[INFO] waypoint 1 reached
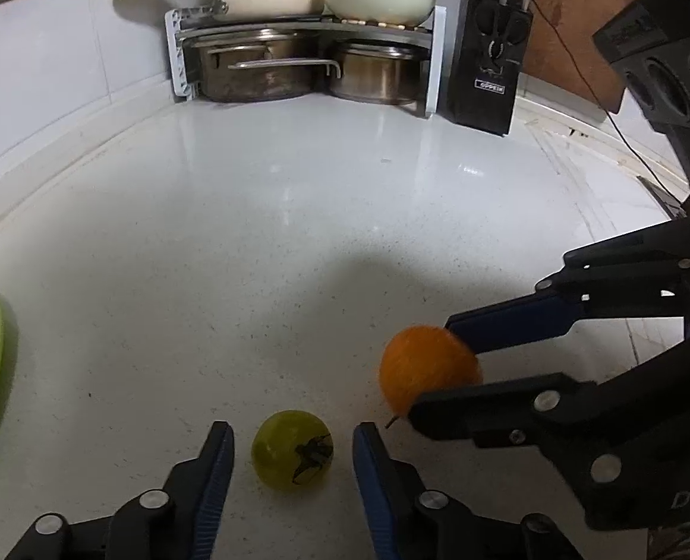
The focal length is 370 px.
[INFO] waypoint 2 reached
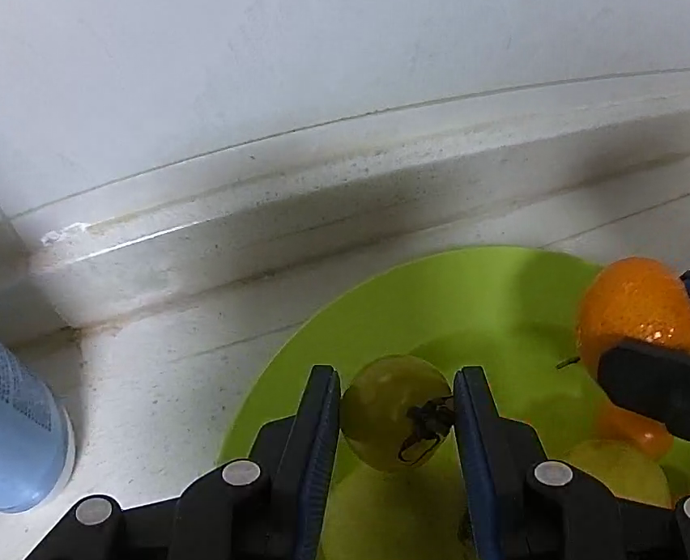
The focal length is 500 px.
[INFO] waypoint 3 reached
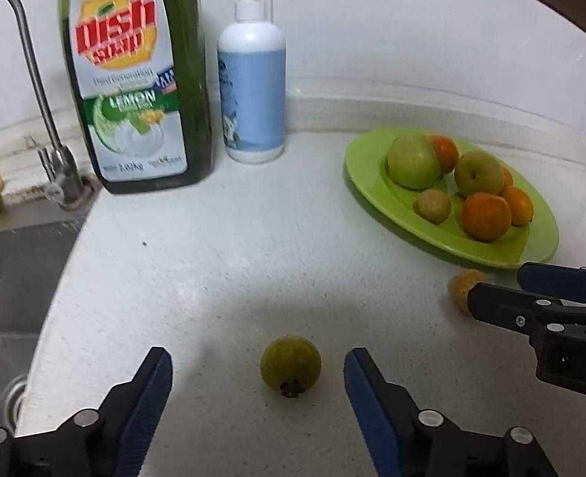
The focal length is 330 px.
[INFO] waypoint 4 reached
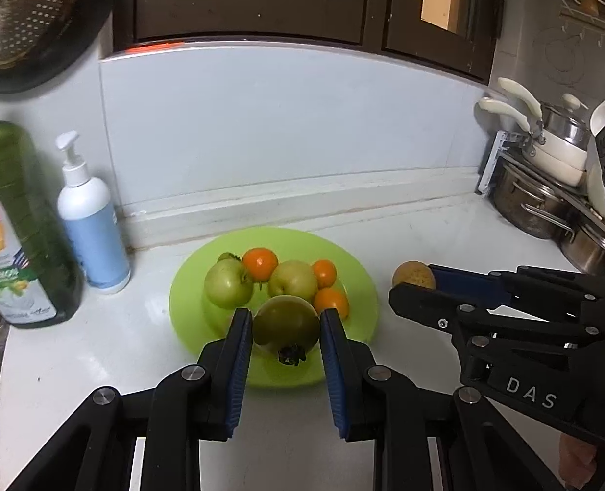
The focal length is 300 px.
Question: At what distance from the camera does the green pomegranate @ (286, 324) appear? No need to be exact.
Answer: 0.11 m

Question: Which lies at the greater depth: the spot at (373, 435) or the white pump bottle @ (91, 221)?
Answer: the white pump bottle @ (91, 221)

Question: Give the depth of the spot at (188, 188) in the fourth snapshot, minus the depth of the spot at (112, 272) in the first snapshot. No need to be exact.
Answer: 0.16 m

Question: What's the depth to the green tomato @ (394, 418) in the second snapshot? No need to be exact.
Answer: 0.11 m

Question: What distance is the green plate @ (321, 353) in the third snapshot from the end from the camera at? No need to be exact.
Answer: 0.18 m

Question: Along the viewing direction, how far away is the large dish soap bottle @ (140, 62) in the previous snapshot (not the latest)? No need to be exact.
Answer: 0.20 m

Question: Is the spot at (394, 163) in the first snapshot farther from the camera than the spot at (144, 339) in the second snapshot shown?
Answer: yes

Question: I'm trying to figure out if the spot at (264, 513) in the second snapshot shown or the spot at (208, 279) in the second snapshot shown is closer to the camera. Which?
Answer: the spot at (264, 513) in the second snapshot shown

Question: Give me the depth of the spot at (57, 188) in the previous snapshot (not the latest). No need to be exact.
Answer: 0.25 m

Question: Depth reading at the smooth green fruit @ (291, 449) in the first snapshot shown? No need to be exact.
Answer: 0.11 m

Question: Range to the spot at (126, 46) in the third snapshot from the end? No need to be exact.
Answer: 0.13 m

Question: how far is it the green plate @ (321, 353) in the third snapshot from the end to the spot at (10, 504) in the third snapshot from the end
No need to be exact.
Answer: 0.14 m

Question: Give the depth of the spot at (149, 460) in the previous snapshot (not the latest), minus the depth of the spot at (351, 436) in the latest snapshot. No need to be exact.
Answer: 0.05 m

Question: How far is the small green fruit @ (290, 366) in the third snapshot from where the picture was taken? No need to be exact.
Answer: 0.14 m

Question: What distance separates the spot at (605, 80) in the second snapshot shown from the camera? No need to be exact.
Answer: 0.21 m

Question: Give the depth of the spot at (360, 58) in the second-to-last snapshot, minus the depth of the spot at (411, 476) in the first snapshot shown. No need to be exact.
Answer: 0.26 m

